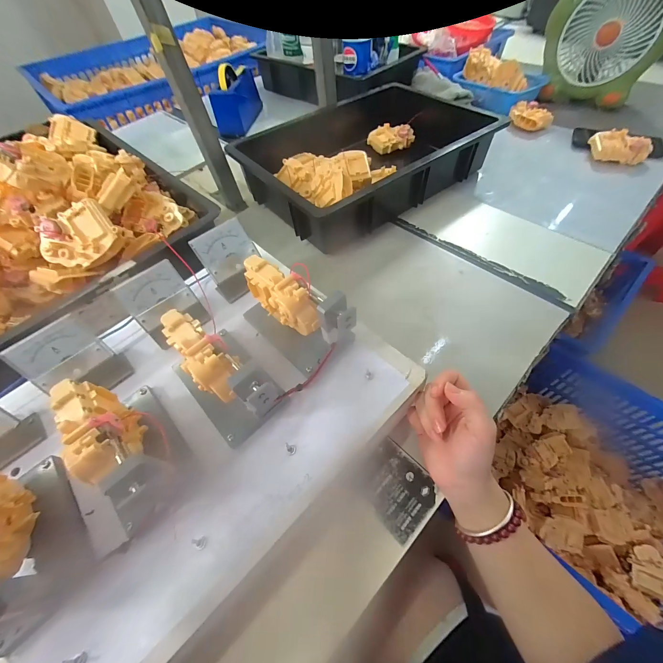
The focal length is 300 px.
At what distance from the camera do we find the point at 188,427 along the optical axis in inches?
11.48

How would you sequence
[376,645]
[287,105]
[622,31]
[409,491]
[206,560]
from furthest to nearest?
[287,105] → [622,31] → [376,645] → [409,491] → [206,560]

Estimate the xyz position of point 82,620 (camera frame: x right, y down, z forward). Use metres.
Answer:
(-0.184, 0.214, 0.220)

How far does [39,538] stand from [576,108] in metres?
1.30

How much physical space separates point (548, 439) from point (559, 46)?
3.285 feet

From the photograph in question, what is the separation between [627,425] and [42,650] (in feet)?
3.70

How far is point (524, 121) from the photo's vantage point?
0.70 metres

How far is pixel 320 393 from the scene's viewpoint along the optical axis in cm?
30.3

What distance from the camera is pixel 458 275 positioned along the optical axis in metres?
0.47

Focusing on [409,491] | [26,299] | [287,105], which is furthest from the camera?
[287,105]

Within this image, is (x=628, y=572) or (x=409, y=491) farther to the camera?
(x=628, y=572)

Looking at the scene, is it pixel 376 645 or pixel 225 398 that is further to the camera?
pixel 376 645

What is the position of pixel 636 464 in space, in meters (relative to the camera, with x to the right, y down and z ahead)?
(0.854, 0.373, 0.833)

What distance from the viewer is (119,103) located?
889 mm

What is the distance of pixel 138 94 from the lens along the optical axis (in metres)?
0.91

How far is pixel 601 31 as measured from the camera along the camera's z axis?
0.68 metres

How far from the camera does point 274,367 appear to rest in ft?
1.05

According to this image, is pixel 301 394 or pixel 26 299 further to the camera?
pixel 26 299

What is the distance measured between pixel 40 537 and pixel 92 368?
0.14 metres

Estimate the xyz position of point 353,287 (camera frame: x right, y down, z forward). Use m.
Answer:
(0.036, -0.071, 0.477)

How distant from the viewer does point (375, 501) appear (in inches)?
11.92

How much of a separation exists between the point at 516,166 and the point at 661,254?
1329 millimetres

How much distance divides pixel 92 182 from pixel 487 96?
35.33 inches
